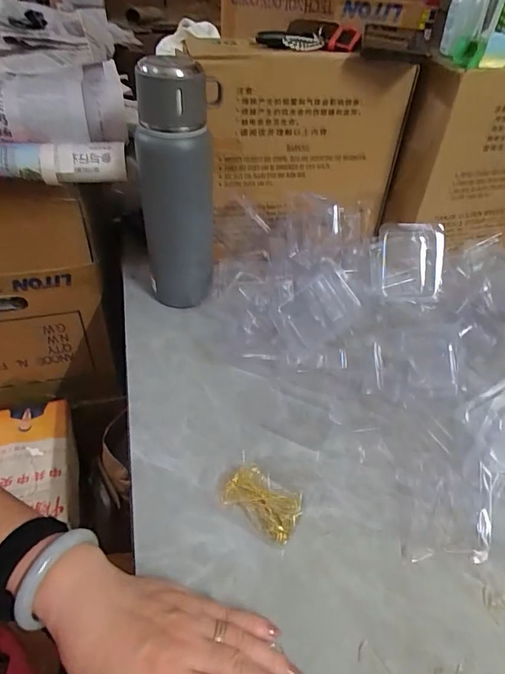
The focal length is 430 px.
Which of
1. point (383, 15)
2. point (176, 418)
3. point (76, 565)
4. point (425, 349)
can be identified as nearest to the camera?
point (76, 565)

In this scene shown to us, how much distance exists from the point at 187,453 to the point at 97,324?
442 mm

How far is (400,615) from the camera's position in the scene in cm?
32.5

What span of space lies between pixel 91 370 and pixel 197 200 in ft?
1.49

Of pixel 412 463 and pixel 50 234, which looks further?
pixel 50 234

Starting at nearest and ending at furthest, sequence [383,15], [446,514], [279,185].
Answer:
1. [446,514]
2. [279,185]
3. [383,15]

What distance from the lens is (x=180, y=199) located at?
51.5 cm

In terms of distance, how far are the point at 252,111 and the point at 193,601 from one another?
1.706ft

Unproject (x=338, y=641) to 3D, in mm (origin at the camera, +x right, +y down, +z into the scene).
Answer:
(62, 220, 313)

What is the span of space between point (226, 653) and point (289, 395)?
0.826ft

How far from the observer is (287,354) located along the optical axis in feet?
1.62

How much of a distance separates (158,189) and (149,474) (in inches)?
12.69

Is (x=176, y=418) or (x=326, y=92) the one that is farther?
(x=326, y=92)

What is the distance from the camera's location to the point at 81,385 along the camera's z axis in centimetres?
83.7

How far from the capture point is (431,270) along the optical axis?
522 mm

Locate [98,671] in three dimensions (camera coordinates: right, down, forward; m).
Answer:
(-0.092, 0.198, 0.257)

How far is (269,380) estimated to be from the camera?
0.49m

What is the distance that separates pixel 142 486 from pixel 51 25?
1.46 meters

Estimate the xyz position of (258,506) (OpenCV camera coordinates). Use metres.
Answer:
(0.005, 0.147, 0.374)

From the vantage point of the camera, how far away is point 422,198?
0.59 meters

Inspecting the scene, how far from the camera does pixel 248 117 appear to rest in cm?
53.8

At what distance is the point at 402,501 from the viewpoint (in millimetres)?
392

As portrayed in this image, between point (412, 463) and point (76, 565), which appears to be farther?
point (412, 463)
